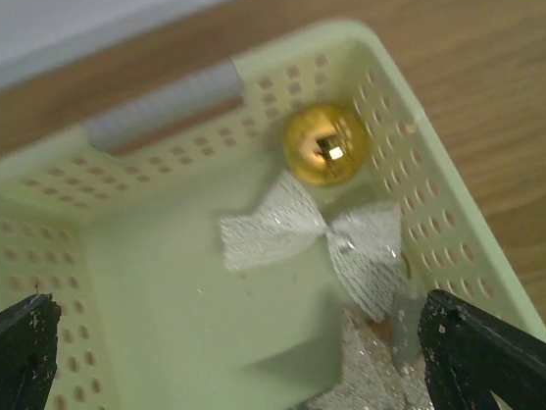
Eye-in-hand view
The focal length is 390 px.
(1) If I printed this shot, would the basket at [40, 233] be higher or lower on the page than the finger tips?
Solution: higher
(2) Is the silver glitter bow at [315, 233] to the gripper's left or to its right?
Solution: right
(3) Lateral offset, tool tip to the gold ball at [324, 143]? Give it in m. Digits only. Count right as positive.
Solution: +0.048
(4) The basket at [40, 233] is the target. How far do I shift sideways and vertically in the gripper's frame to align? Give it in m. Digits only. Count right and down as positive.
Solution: [-0.113, +0.052]
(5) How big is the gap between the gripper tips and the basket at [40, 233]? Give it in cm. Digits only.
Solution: 16.8
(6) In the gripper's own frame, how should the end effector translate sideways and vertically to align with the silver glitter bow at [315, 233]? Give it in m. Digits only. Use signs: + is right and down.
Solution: [+0.046, +0.053]
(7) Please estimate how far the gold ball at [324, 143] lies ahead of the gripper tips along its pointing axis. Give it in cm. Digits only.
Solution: 12.6
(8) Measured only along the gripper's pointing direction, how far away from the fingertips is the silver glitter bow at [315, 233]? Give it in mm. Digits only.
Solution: 117
